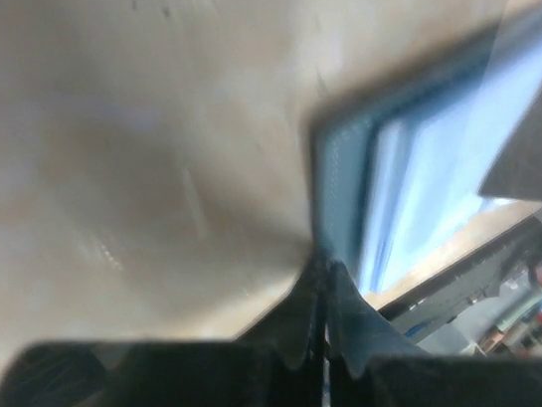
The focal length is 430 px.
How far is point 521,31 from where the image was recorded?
10.7cm

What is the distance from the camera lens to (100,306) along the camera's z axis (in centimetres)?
10.5

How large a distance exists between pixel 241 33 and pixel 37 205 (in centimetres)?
4.4

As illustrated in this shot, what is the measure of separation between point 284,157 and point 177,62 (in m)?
0.037

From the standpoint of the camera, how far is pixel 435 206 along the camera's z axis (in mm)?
138

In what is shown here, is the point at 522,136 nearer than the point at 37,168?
No

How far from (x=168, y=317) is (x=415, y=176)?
0.262ft

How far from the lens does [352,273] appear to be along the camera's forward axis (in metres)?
0.152

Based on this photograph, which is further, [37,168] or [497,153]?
[497,153]

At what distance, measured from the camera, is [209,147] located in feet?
0.280

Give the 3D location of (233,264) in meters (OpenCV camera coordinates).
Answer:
(-0.010, 0.017, 0.122)

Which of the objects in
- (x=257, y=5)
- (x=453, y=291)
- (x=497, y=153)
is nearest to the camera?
(x=257, y=5)

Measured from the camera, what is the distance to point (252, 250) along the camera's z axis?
0.400 feet

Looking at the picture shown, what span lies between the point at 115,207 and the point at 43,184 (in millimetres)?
14

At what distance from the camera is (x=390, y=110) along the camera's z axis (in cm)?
9.8

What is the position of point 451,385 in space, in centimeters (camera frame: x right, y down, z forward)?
(1.3, 1.3, 3.0)

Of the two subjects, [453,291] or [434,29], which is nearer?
[434,29]

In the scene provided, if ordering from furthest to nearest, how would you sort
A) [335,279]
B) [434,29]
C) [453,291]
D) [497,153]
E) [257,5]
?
1. [453,291]
2. [497,153]
3. [335,279]
4. [434,29]
5. [257,5]

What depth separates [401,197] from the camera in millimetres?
120

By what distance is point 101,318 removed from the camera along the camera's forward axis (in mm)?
108

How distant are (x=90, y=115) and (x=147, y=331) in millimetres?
75

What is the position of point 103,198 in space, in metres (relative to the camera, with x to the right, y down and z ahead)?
(-0.030, -0.001, 0.082)

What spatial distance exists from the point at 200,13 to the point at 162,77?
11 mm
